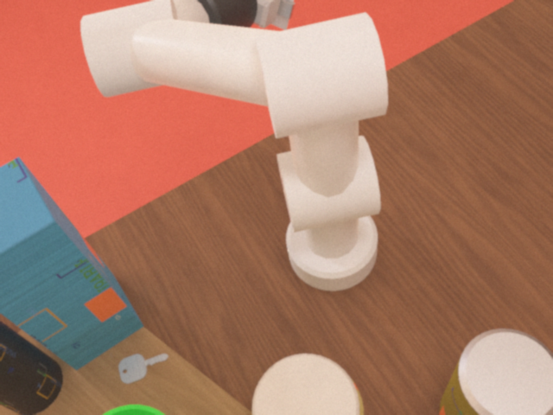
Question: please estimate depth for the box at (55, 275)
[cm] Just the number.
Answer: 44.7

Question: The key at (137, 367) and the box at (55, 275): distance in cm? Just the number.
Answer: 14.6

Question: Tell me the distance from the viewpoint to point (132, 282). [cm] Just the number.
Answer: 60.4

Question: What is the depth value of point (258, 13) in cm? Just the number.
Answer: 59.0

Question: What distance is point (59, 367) from the camera at in cm? Just the number.
Answer: 55.4

Question: Straight-line distance, point (425, 361) to point (132, 282) in cm? Just the number.
Answer: 28.4

